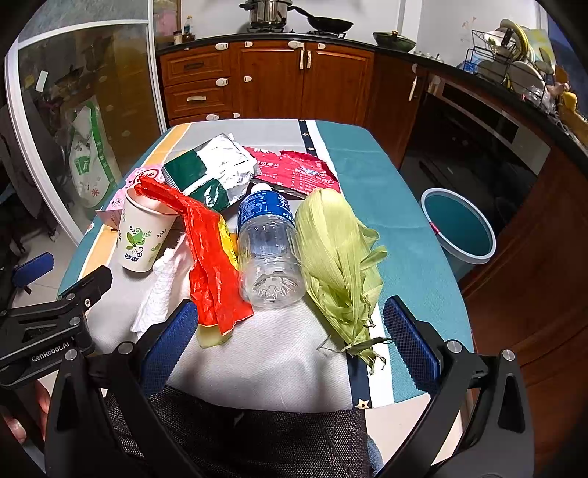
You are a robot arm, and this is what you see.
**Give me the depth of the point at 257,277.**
185 mm.

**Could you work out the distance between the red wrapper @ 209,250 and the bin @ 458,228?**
639 mm.

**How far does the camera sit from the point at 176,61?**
829 mm.

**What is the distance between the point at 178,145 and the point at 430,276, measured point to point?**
554 mm.

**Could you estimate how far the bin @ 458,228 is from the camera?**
513 mm.

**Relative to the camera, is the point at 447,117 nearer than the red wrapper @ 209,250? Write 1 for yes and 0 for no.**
0

